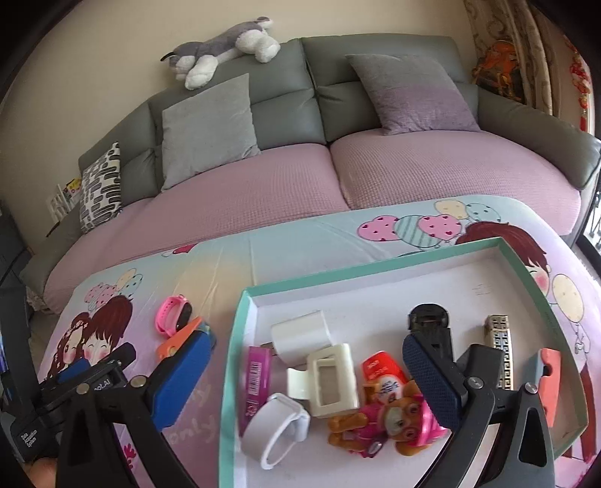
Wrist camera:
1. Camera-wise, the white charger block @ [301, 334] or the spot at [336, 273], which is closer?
The white charger block @ [301, 334].
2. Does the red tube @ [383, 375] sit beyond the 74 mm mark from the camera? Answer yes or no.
Yes.
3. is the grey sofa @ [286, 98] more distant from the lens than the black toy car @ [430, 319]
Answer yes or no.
Yes.
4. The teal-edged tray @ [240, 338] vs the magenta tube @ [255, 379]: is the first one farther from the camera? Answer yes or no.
Yes.
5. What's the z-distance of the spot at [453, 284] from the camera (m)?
0.198 m.
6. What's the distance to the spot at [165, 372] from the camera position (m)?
0.070 m.
